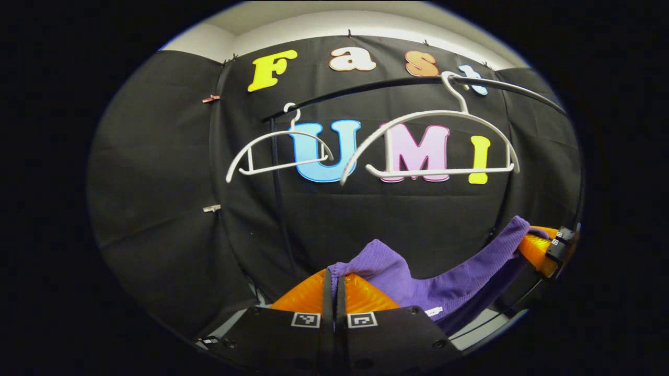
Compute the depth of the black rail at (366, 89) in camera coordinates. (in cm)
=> 25.1 centimeters
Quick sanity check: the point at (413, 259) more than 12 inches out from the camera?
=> yes
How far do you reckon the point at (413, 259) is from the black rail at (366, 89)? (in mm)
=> 839 millimeters
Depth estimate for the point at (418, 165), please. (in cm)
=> 67.5 centimeters
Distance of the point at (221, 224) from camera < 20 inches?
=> no
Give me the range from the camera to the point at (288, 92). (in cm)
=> 66.9 centimeters
